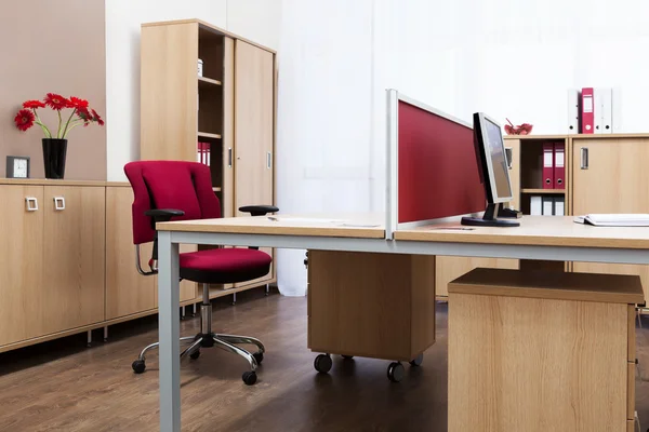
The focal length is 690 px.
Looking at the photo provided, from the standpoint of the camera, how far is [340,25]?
5414mm

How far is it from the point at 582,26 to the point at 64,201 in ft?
11.7

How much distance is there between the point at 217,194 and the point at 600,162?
2574 millimetres

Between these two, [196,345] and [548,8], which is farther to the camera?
[548,8]

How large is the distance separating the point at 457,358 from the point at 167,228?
38.5 inches

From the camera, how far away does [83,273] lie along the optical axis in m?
3.60

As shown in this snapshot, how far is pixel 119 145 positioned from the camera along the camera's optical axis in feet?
14.7

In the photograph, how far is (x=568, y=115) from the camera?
462 cm

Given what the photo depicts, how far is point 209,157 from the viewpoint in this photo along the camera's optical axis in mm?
4812

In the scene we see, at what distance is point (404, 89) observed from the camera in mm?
5234

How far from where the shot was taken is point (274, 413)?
2641mm

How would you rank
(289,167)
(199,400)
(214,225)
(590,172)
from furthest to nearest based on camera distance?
1. (289,167)
2. (590,172)
3. (199,400)
4. (214,225)

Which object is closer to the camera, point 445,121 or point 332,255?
point 445,121

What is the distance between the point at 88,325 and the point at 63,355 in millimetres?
203

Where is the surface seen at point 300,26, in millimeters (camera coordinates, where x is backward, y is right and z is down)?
(-5520, -193, -1508)

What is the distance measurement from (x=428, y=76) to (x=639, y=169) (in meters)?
1.63

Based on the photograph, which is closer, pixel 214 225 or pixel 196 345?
pixel 214 225

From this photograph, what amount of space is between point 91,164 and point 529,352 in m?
3.15

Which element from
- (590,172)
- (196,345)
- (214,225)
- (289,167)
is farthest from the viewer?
(289,167)

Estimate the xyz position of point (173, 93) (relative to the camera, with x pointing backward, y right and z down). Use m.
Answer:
(-4.51, -0.98, -0.80)

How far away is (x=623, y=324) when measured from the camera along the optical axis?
1.71 meters

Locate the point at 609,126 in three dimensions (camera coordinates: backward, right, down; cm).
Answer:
(-453, 186, -58)

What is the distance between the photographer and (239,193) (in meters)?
4.95
